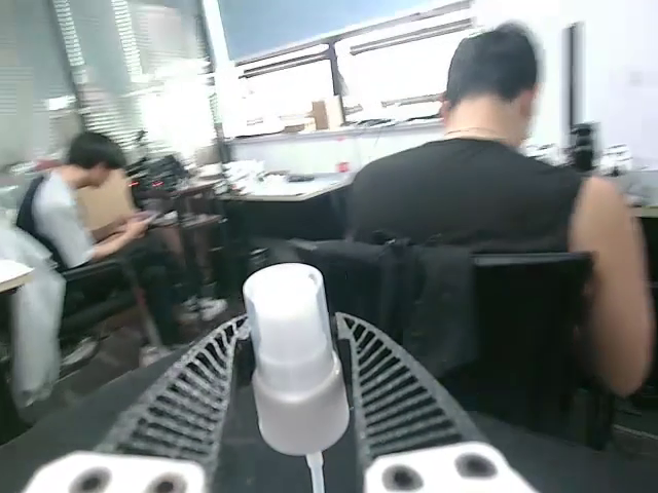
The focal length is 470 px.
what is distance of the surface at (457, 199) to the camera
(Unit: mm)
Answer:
641 millimetres
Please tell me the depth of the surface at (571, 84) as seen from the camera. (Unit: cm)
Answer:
137.0 centimetres
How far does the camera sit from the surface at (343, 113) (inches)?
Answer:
99.2 inches
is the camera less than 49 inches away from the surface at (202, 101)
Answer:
no
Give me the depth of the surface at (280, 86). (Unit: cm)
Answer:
267.6 centimetres
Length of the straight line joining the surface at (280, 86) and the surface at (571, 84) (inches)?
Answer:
66.2 inches
